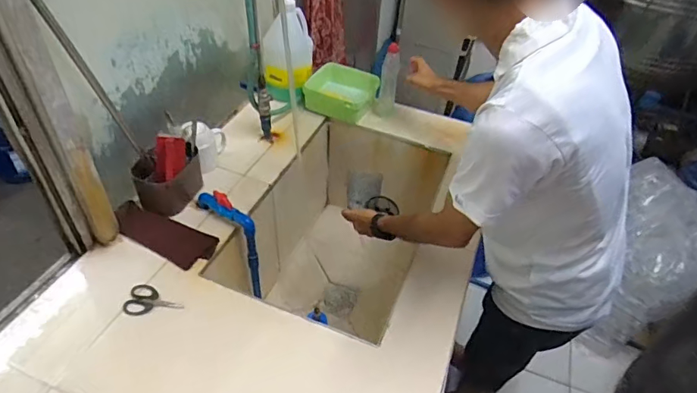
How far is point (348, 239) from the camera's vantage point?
1.539 m

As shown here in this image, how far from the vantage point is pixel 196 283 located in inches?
36.68

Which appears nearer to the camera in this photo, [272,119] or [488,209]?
[488,209]

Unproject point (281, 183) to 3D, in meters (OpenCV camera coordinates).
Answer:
(-0.179, -0.033, 1.229)

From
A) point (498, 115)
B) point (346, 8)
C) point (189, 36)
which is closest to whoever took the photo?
point (498, 115)

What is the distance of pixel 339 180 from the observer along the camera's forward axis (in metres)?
1.561

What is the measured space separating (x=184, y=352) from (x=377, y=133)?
32.43 inches

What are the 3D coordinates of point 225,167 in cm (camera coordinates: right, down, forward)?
(-33.3, -7.9, 124.6)

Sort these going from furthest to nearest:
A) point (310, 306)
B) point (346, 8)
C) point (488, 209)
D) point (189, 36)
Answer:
point (346, 8) → point (310, 306) → point (189, 36) → point (488, 209)

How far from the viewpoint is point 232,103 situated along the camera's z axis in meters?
1.353

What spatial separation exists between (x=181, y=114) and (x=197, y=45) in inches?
7.19

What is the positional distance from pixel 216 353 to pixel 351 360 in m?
0.291

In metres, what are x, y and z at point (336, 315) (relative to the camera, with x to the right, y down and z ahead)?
(-0.034, 0.350, 1.350)

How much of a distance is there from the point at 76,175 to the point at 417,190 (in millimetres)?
890

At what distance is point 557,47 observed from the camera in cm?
66.5

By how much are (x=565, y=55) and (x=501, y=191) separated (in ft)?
0.710

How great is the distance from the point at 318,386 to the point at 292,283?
476 millimetres

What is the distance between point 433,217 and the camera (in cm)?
88.1

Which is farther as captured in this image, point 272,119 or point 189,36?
point 272,119

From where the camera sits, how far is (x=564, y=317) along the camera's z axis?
0.927m

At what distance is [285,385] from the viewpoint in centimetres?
95.7

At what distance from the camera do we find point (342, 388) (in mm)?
998

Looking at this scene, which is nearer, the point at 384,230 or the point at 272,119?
the point at 384,230
